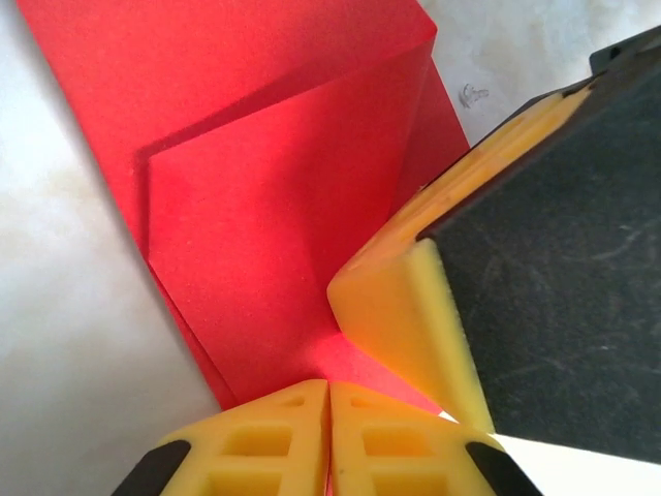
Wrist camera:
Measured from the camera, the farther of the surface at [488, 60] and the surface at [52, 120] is the surface at [488, 60].
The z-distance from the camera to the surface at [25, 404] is 2.7 in.
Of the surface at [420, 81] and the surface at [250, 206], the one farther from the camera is the surface at [420, 81].
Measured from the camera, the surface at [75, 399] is 2.8 in away.
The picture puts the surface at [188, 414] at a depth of 3.2 in.
